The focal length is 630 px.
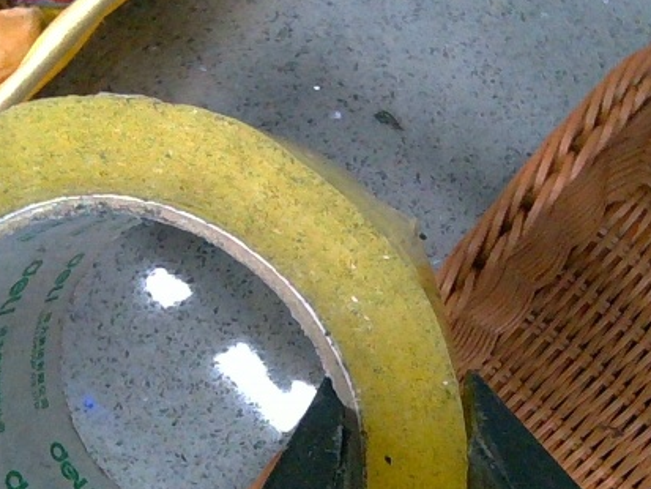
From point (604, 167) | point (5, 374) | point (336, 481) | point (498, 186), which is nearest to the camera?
point (336, 481)

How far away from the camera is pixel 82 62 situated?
290 mm

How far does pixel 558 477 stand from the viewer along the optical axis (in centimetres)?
7.4

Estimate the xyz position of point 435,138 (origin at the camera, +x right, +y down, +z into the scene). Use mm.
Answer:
(46, -45, 263)

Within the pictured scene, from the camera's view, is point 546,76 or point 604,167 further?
point 546,76

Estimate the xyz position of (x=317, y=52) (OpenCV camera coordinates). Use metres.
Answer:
(-0.003, -0.083, 0.274)

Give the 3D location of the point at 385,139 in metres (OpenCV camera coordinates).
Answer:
(0.025, -0.044, 0.267)

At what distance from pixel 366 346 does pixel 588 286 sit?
0.177 meters

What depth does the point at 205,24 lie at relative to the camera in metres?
0.283

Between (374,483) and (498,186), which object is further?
(498,186)

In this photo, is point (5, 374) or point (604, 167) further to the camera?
point (604, 167)

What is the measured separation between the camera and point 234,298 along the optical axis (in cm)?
27.2

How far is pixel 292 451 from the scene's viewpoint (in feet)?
0.258

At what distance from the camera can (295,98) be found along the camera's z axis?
0.274 meters

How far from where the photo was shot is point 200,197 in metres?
0.089

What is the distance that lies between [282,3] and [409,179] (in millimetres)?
97

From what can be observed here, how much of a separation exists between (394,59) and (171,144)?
198 mm

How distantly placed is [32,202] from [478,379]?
0.072 meters

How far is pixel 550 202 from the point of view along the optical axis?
0.190 m

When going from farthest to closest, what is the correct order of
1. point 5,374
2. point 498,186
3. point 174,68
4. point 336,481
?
1. point 174,68
2. point 498,186
3. point 5,374
4. point 336,481

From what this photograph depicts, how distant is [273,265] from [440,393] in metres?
0.029

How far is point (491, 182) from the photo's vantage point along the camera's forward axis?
0.258 m
